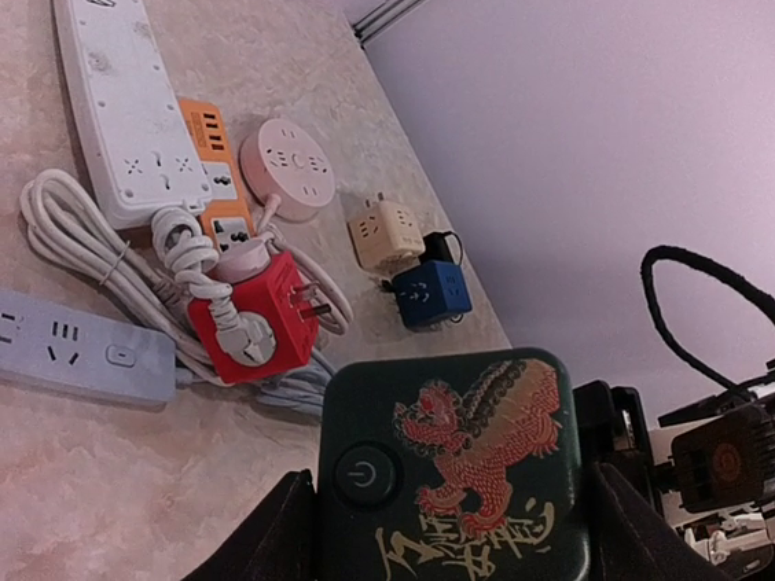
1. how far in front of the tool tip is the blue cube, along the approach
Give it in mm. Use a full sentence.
Along where the gripper points, the separation between its tips and the blue cube is 385 millimeters.
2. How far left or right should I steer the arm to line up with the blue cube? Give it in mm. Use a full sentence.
The left/right gap between the gripper fingers and the blue cube measures 9 millimeters to the left.
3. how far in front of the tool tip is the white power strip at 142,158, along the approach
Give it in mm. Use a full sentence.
Along where the gripper points, the separation between its tips and the white power strip at 142,158 is 206 millimeters.
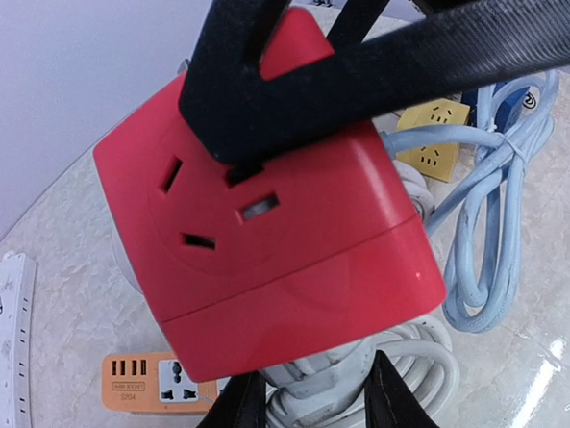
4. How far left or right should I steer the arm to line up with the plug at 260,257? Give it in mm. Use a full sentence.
The left/right gap between the gripper fingers and the plug at 260,257 measures 10 millimeters to the left.
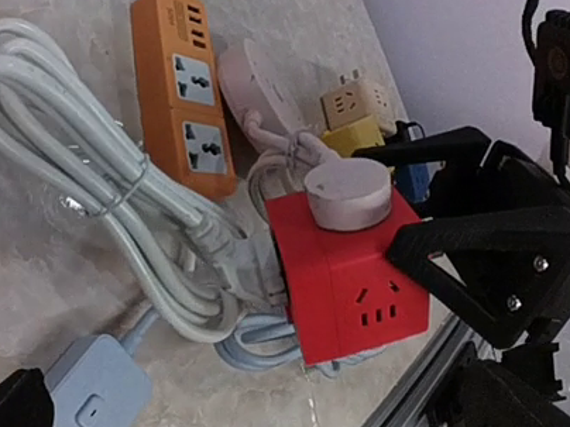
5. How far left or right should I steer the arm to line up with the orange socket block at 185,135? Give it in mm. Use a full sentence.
The left/right gap between the gripper fingers and the orange socket block measures 40 millimeters to the left.
